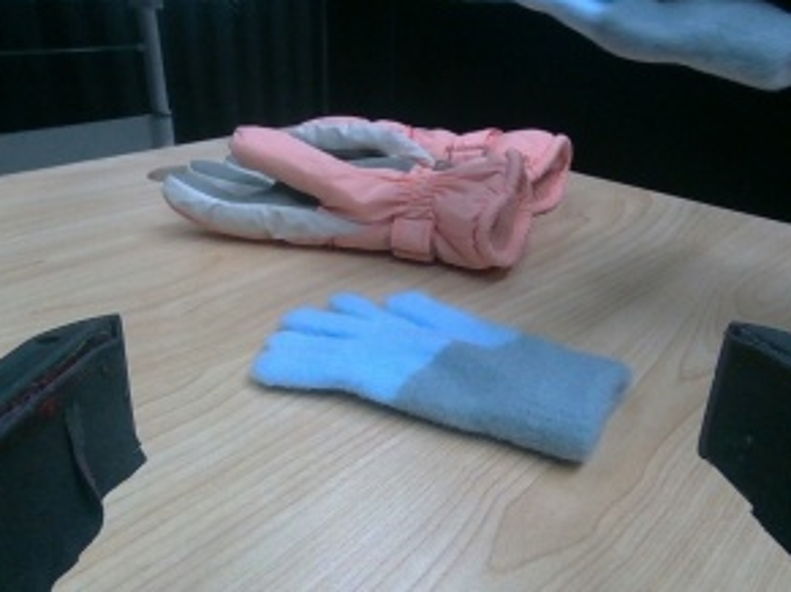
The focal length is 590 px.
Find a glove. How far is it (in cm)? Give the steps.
Pixel: (414, 354)
Endpoints: (281, 323), (613, 407)
Size in pixels = sqrt((613 - 281)^2 + (407 - 323)^2) = 342 px
Real size: about 13.4 cm
Distance = focal length * real size / size in pixels = 590 * 13.4 / 342 = 23.1 cm
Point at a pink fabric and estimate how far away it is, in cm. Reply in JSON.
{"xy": [447, 215], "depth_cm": 29.5}
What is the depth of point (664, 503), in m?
0.176
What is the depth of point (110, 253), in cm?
32.9
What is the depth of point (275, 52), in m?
2.133
